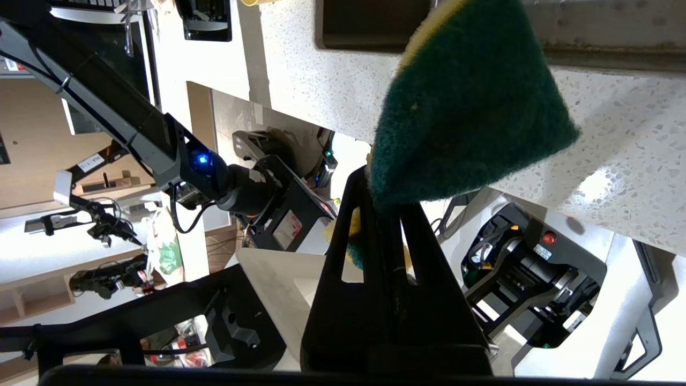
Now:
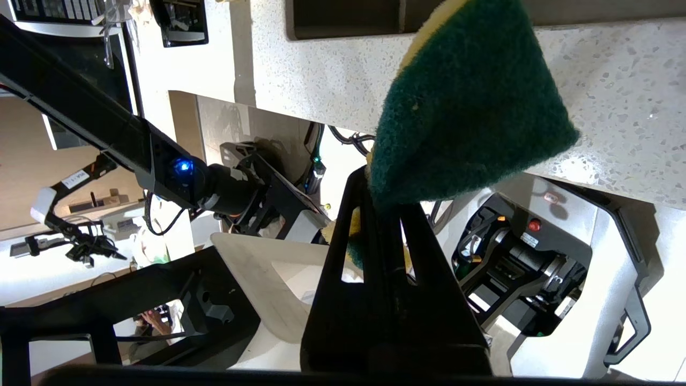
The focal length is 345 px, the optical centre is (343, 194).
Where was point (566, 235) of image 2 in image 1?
[581, 250]
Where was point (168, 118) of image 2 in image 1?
[185, 108]
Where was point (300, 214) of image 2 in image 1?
[317, 221]
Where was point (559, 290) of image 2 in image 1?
[569, 302]
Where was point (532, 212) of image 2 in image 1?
[547, 224]
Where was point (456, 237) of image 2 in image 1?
[467, 243]
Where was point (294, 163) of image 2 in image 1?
[306, 156]
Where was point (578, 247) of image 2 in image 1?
[591, 262]
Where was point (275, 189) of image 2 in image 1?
[293, 193]
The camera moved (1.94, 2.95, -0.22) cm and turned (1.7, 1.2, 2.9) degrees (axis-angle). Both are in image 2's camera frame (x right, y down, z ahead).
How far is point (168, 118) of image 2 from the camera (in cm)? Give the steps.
Match in image 1: (185, 108)
Lens distortion: small
Corrected for the turn = (185, 108) rotated by (-1.7, -1.2, -2.9) degrees = (173, 126)
Parallax in y = 126 − 118 = 8 px, too small to triangulate
Estimated depth ≈ 115.8 cm
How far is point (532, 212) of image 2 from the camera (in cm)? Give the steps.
Match in image 1: (547, 224)
Lens distortion: small
Corrected for the turn = (547, 224) rotated by (-1.7, -1.2, -2.9) degrees = (539, 224)
Parallax in y = 224 − 212 = 12 px
Pixels from centre = 224 − 194 = 30 px
Depth = (focal length × move down − pixels from centre × move ahead) ÷ parallax = (345 × 2.95 − 30 × (-0.22)) ÷ 12 = (1017.75 − (-6.6)) ÷ 12 = 1024.35 ÷ 12 = 85.4 cm
